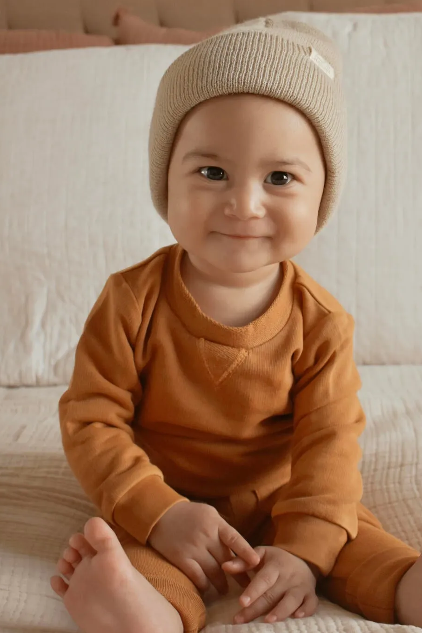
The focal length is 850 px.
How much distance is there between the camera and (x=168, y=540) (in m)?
0.82

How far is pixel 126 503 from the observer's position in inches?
33.4

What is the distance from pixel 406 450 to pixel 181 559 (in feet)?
1.31

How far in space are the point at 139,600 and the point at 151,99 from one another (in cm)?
94

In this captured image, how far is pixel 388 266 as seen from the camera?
138 centimetres

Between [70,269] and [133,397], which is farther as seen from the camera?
[70,269]

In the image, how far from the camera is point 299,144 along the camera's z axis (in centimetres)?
84

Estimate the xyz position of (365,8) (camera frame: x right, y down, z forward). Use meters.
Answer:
(0.32, -0.63, 1.71)

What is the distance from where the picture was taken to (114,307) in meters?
0.93

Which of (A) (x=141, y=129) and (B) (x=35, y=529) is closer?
(B) (x=35, y=529)

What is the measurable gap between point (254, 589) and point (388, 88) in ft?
3.09

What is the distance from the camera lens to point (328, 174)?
907 millimetres

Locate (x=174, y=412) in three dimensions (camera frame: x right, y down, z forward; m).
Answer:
(-0.04, 0.10, 0.93)

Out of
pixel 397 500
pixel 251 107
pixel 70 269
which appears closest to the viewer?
pixel 251 107

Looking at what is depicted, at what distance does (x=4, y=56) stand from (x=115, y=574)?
1034 millimetres

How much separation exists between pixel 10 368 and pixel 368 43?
811 millimetres

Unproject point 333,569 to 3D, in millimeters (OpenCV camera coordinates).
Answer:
(122, 252, 852)

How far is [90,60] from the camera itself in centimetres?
145

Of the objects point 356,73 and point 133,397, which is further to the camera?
point 356,73

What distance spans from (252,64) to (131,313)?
0.95 feet

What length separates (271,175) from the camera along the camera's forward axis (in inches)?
32.9

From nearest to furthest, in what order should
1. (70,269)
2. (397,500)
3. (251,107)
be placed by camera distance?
(251,107) → (397,500) → (70,269)

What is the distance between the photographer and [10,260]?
135cm
